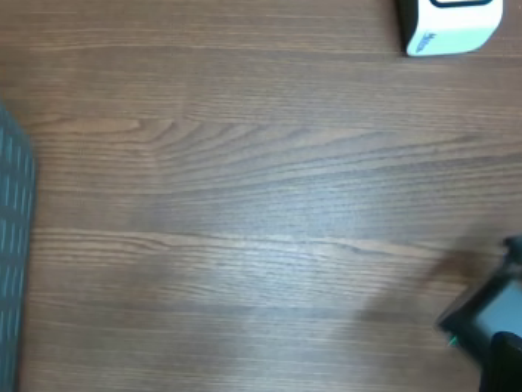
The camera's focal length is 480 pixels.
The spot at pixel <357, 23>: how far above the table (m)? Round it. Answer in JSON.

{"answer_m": 0.00}

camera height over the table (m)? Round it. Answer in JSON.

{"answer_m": 0.50}

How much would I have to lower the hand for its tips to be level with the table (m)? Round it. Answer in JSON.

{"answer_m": 0.40}

